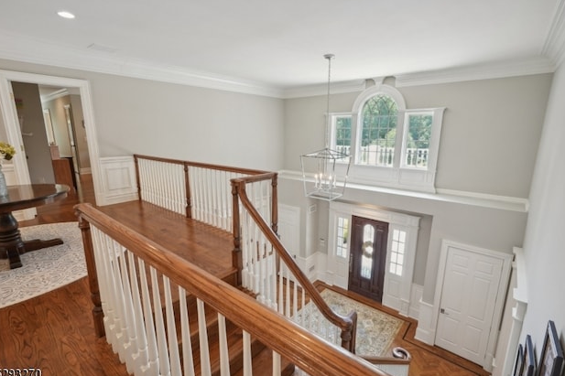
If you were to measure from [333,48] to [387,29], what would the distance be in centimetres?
86

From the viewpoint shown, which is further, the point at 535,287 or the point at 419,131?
the point at 419,131

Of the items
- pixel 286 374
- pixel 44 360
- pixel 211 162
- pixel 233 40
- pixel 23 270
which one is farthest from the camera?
pixel 211 162

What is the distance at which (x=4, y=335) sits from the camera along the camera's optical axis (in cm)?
191

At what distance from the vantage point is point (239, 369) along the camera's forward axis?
6.82 feet

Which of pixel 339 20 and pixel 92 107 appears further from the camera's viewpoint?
pixel 92 107

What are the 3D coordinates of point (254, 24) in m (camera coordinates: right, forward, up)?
(-0.32, 2.90, 1.86)

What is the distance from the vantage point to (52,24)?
3014mm

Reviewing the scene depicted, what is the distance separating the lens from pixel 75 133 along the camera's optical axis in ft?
24.2

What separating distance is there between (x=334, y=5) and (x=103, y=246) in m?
2.76

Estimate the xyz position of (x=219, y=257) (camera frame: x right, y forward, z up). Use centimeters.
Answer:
(-72, 294, -79)

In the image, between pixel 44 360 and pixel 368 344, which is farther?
pixel 368 344

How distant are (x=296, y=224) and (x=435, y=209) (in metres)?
3.41

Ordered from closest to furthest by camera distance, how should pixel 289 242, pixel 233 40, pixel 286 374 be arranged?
1. pixel 286 374
2. pixel 233 40
3. pixel 289 242

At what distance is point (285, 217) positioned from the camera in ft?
23.9

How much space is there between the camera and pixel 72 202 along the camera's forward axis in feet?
17.8

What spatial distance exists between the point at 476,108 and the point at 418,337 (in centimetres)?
464

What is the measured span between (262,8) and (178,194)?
2.96 meters

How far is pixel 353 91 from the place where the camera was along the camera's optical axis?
627 cm

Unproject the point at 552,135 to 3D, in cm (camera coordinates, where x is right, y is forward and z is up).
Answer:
(319, 299, 62)

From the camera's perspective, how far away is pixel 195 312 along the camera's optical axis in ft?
7.67

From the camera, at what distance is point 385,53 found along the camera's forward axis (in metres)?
3.91

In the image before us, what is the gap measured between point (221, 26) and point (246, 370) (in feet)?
10.9
